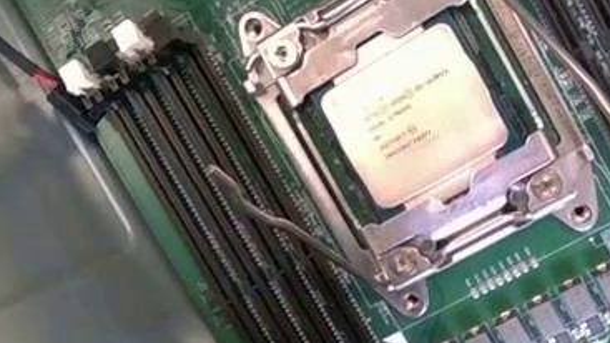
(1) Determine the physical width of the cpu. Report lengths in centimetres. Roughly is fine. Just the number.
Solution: 4
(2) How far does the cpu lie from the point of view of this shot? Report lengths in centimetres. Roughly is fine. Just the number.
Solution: 18
